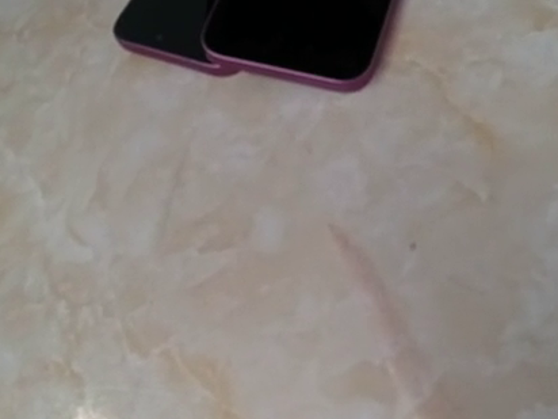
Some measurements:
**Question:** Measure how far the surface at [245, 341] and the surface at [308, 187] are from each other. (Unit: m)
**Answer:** approx. 0.060 m

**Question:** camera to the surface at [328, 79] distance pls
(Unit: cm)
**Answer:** approx. 26.0 cm

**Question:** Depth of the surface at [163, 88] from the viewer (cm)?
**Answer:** approx. 29.8 cm

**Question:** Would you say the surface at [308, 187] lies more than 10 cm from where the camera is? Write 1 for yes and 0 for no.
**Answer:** 1

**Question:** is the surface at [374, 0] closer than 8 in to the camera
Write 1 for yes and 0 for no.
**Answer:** 0

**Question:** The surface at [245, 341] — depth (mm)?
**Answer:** approx. 233 mm

